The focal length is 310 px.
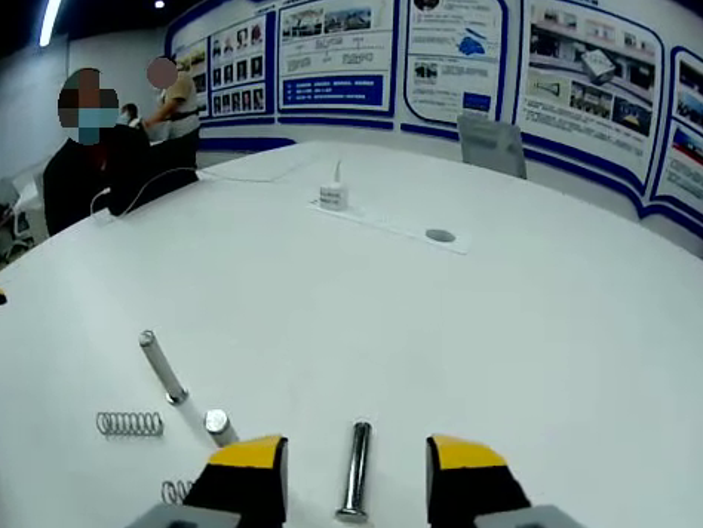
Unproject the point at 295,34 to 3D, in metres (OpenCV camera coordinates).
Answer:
(-0.492, -2.029, 2.170)

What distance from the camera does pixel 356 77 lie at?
6.921ft

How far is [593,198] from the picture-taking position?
1522 mm

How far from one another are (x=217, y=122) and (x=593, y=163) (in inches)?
146.45

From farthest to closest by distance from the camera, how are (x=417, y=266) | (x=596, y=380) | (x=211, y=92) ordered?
(x=211, y=92) > (x=417, y=266) > (x=596, y=380)

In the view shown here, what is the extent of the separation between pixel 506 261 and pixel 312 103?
2.568 meters

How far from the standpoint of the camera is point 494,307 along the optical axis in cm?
27.6

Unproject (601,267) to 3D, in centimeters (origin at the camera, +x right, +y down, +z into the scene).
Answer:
(38.0, -0.5, 36.4)

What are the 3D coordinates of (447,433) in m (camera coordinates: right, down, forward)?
(0.059, 0.103, 0.164)

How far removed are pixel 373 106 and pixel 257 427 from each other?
2.397 meters

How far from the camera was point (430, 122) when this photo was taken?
198.2 centimetres

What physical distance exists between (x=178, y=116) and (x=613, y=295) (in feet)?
8.348

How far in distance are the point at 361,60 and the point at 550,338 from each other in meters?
2.414

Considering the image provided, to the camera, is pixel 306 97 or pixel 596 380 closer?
pixel 596 380

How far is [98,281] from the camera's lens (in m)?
0.304

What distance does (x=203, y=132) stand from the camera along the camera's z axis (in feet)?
11.365

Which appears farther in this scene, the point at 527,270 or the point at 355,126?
the point at 355,126

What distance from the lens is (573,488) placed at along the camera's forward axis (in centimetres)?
11.6

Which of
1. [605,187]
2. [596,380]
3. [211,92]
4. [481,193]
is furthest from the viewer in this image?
[211,92]

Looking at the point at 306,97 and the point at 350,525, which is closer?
the point at 350,525

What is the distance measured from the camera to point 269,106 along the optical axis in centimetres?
270.8

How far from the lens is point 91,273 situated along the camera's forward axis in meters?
0.319

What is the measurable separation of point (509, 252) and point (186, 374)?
39.2 centimetres
